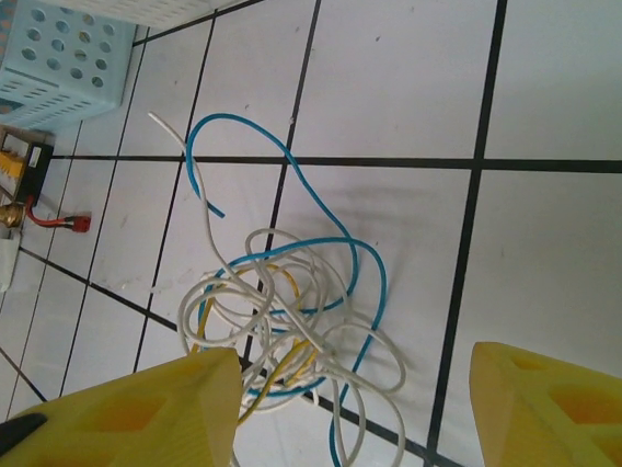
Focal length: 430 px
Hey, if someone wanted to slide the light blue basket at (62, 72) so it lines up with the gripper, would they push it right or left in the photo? right
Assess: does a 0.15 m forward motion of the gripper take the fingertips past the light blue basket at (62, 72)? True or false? false
